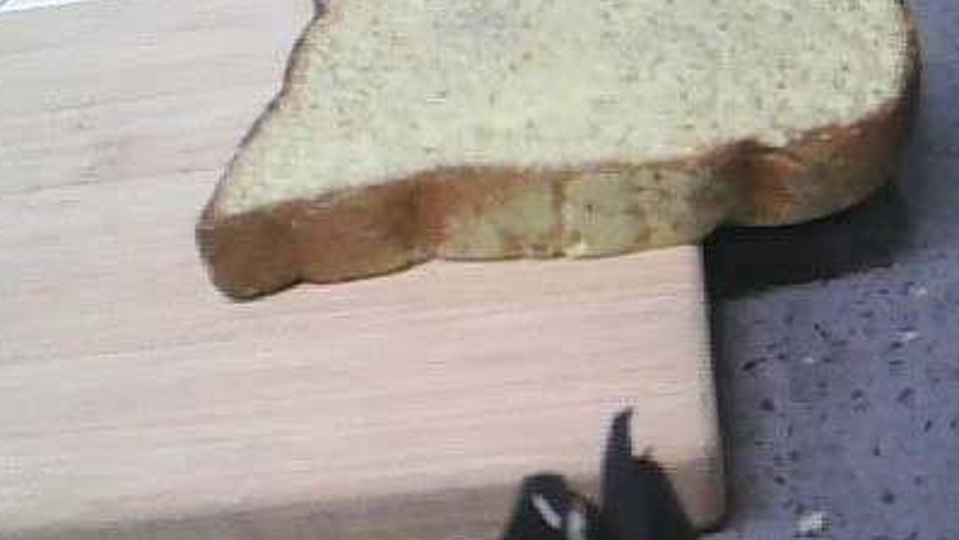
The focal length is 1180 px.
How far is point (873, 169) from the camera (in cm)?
22.8
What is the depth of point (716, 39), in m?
0.259
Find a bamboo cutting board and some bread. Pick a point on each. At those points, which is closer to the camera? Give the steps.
Bamboo cutting board: at (46, 408), depth ≈ 21.4 cm
Bread: at (632, 100), depth ≈ 24.3 cm
Comparison: 21.4 < 24.3
Closer to the camera: bamboo cutting board
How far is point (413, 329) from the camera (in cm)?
21.8
